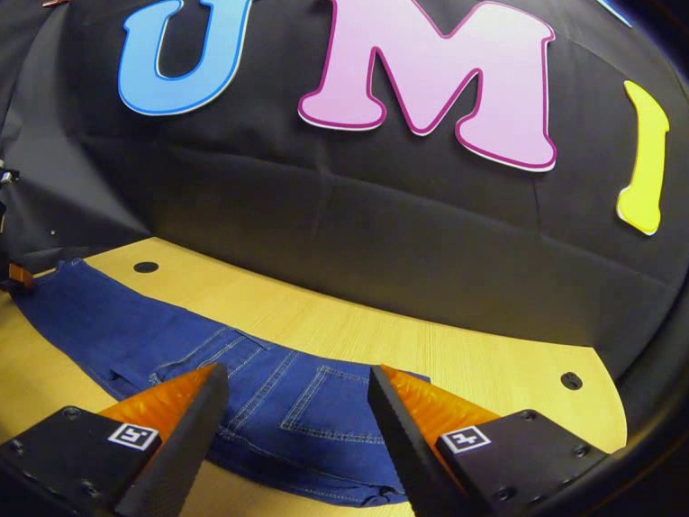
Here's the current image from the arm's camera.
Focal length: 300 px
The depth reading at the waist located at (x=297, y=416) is 0.276 m.
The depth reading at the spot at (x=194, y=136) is 0.390 m.
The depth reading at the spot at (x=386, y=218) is 0.416 m.
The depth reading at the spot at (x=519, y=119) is 0.289 m.
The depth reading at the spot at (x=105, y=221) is 0.550 m.
